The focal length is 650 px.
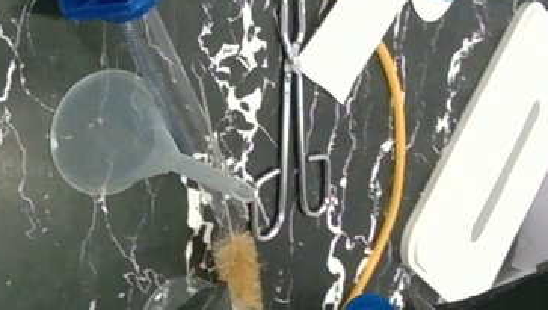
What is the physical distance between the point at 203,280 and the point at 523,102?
42.0cm

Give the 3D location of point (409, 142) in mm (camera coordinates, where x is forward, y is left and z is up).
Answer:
(547, -115, 10)

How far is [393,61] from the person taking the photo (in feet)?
1.634

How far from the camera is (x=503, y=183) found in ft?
2.229

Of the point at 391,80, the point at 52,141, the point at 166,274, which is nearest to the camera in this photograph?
the point at 52,141

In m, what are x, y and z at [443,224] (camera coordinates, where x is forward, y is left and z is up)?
(0.611, -0.162, -0.066)

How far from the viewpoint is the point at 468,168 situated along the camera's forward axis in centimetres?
62.0

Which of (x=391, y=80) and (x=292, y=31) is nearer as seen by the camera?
(x=292, y=31)

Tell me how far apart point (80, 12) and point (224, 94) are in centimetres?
12.3

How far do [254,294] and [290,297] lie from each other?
0.085m

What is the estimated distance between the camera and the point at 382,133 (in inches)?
20.16

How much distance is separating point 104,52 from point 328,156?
0.193 metres

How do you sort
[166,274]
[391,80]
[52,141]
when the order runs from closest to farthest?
[52,141]
[166,274]
[391,80]

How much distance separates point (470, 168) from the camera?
623 millimetres

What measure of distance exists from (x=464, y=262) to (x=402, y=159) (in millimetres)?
188

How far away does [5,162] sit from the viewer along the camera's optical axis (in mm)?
300

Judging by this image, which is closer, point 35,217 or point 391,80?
point 35,217

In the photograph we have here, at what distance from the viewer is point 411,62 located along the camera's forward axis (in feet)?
1.696

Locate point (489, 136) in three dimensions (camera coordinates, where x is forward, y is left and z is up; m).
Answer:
(0.633, -0.213, 0.018)

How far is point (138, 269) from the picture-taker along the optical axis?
371 mm

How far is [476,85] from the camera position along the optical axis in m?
0.606

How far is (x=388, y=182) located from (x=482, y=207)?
0.171 meters
